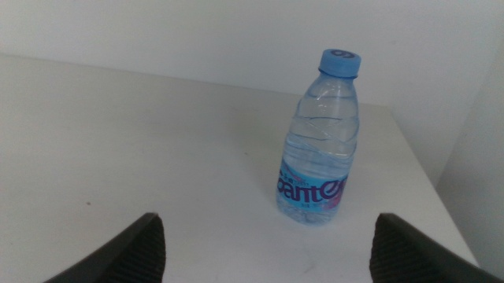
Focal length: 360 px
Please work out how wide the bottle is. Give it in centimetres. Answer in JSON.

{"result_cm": 5.9}

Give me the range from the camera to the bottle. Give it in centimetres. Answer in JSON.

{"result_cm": 29.9}

